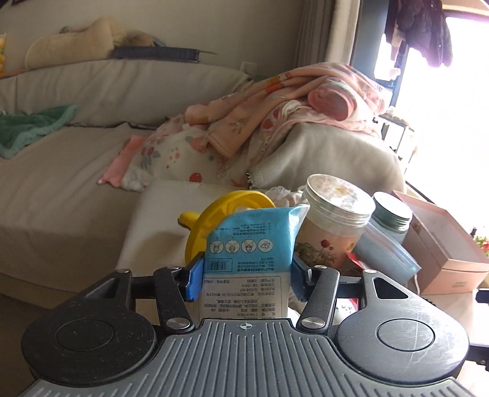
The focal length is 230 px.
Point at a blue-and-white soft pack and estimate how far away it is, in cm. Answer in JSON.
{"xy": [249, 253], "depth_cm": 11.7}
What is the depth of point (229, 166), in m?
0.44
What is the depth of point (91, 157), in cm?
49.3
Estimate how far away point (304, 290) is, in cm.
9.7
